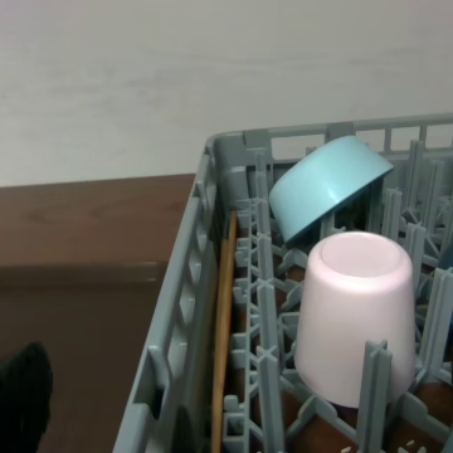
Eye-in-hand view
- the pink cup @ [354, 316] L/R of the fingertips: right
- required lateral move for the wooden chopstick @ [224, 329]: left
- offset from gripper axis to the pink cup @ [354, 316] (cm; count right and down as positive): 5.8, 6.2
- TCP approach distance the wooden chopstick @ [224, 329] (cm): 17.2
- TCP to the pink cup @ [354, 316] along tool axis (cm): 10.4
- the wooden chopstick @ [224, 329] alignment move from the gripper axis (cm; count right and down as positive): -1.5, 12.6
